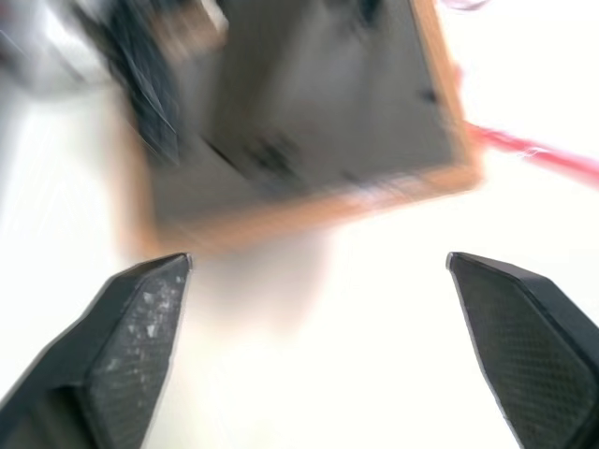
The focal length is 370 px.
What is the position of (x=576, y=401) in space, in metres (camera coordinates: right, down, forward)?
(0.045, 0.028, 0.058)

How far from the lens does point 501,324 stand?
0.078 m

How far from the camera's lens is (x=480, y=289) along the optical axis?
0.286 ft

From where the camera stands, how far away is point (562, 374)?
0.200ft

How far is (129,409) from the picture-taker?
6.6 cm

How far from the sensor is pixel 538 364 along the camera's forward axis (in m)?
0.067

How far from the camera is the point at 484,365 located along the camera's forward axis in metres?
0.085

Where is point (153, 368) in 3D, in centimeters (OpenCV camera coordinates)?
(-2.9, 3.0, 7.6)

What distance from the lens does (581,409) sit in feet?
0.193

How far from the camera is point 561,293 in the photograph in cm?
7.0

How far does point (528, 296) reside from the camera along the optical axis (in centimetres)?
7.0
